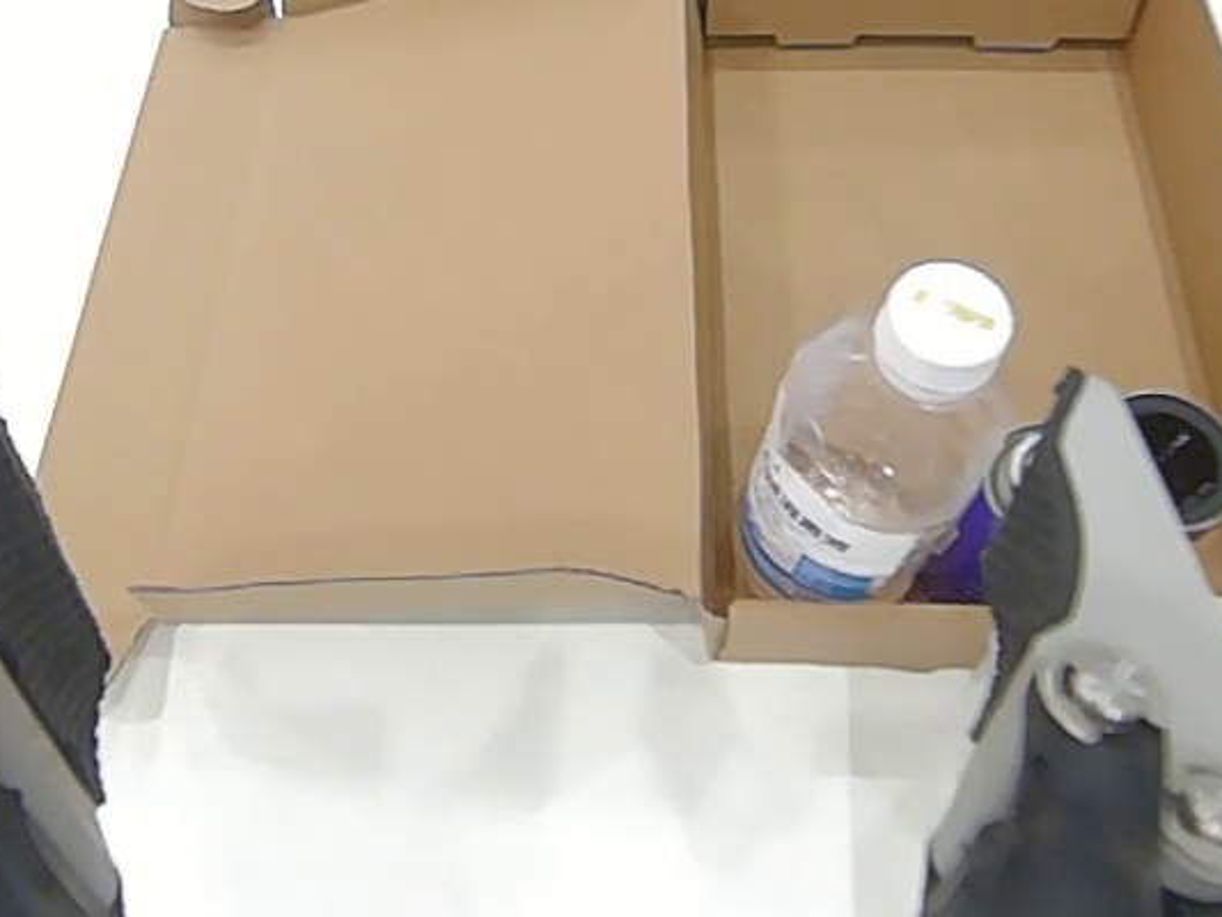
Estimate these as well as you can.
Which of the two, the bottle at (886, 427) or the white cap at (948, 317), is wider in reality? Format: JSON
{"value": "bottle"}
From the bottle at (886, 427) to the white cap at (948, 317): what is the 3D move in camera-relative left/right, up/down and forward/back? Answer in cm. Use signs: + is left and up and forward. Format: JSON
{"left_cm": -0.7, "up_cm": 2.8, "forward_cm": -2.5}
